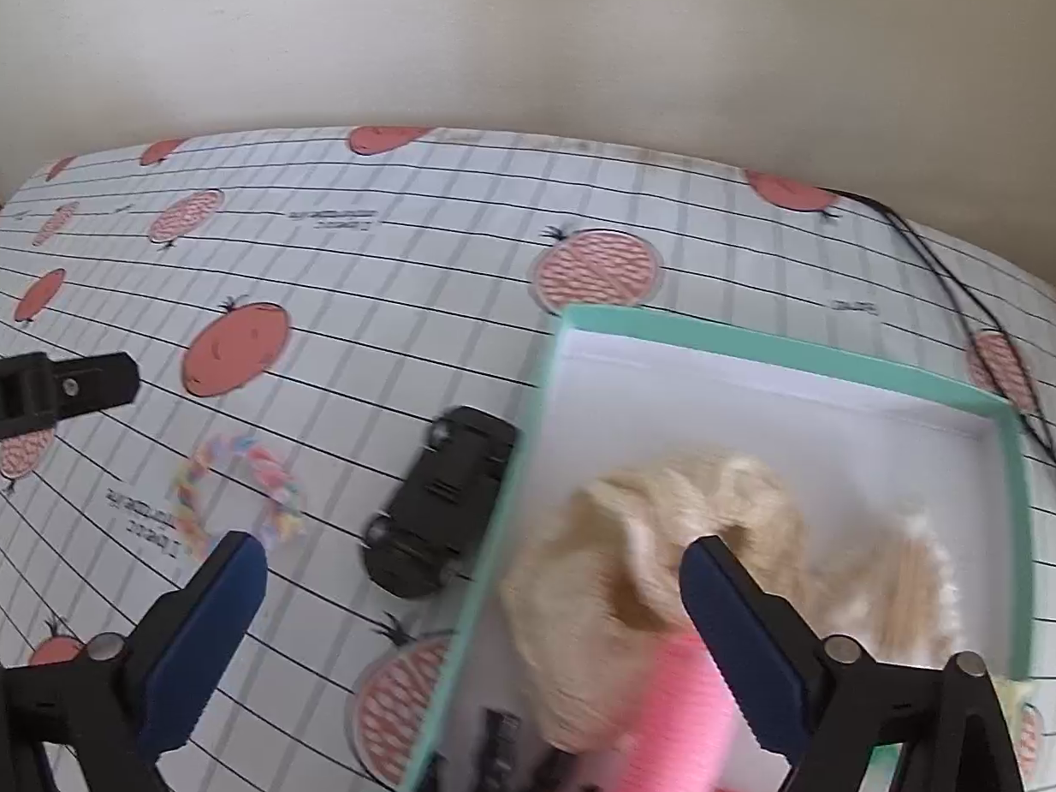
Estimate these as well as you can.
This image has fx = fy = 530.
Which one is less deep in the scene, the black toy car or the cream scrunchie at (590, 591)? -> Looking at the black toy car and the cream scrunchie at (590, 591), the camera sits closer to the cream scrunchie.
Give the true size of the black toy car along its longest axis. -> The longest measurement of the black toy car is around 80mm.
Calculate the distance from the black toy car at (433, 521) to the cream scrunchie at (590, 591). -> A straight line from the black toy car at (433, 521) to the cream scrunchie at (590, 591) would be 65mm long.
